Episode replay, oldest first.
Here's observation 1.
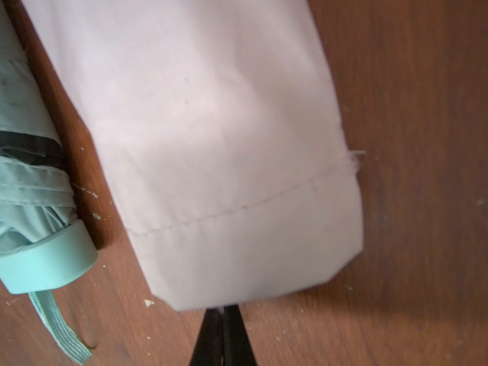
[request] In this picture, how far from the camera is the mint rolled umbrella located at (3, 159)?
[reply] 0.083 meters
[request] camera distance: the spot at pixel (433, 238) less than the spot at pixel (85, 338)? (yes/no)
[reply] Yes
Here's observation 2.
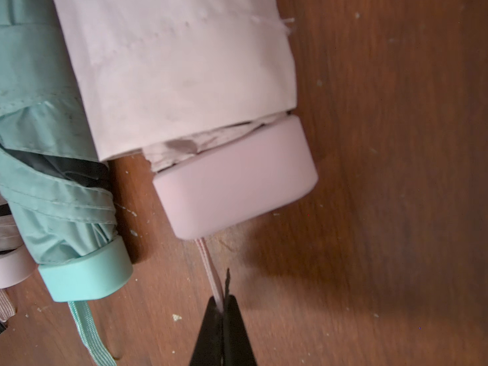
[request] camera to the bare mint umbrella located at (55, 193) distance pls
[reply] 0.097 meters
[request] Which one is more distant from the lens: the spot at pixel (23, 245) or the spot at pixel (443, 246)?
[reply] The spot at pixel (23, 245)
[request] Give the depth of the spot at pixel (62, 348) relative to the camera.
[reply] 0.183 meters
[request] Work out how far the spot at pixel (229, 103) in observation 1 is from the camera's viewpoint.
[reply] 0.062 meters
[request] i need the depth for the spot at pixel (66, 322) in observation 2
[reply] 0.171 meters
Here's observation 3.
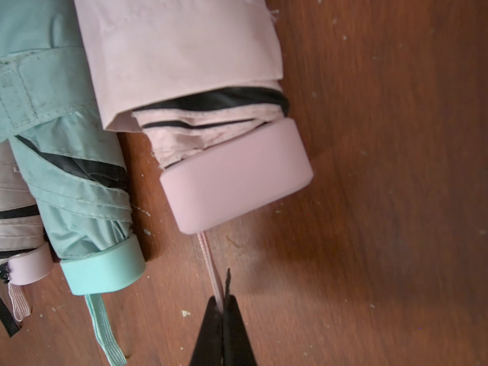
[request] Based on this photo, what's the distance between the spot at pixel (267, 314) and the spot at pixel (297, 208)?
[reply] 0.059 meters
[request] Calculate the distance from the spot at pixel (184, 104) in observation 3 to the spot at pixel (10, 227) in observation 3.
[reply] 0.166 meters
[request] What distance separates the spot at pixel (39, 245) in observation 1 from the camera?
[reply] 0.094 meters
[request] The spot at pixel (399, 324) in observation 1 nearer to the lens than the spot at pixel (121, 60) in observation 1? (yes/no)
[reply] No
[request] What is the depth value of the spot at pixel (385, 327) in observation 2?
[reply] 0.099 meters
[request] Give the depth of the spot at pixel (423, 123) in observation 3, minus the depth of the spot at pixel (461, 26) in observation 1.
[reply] 0.025 meters
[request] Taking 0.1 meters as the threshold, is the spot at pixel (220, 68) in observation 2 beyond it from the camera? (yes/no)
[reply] No
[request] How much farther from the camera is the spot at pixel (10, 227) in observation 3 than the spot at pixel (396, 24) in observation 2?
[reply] 0.065 meters
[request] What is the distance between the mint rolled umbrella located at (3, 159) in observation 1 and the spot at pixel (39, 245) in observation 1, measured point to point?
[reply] 0.037 meters
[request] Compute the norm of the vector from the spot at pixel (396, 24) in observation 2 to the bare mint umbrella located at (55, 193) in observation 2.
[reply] 0.148 meters
